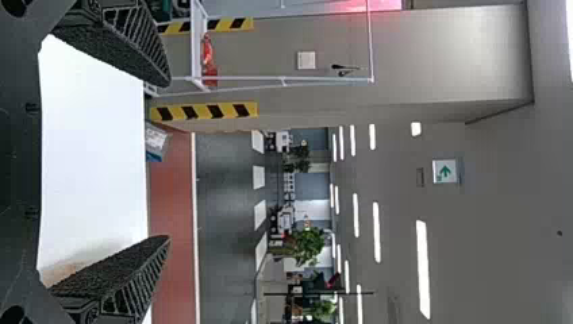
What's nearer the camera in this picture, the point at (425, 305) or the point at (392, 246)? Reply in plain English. The point at (425, 305) is nearer the lens.
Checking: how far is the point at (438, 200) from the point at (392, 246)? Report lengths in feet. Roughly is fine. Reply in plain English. Best guess: 7 feet.
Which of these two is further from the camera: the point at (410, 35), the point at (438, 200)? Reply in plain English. The point at (438, 200) is farther.
